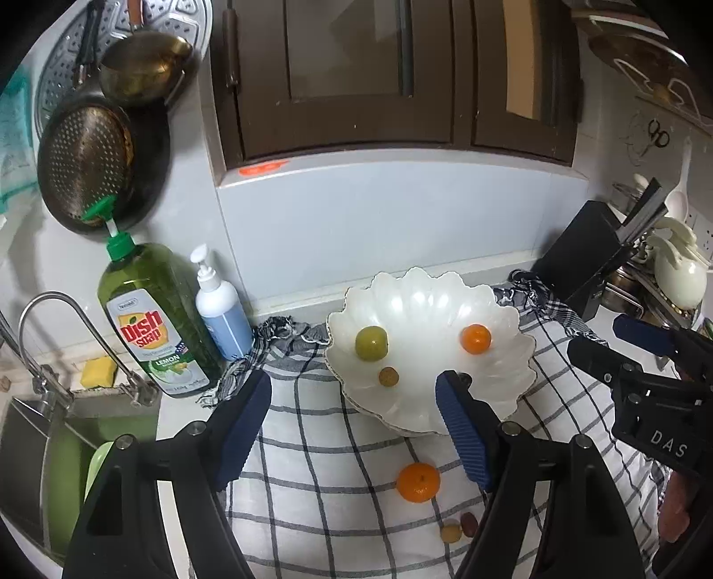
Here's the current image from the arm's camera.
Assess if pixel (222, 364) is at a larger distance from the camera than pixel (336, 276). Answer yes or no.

no

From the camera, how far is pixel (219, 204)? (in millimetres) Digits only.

306

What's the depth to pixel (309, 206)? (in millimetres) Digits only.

346

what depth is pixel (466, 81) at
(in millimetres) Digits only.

320

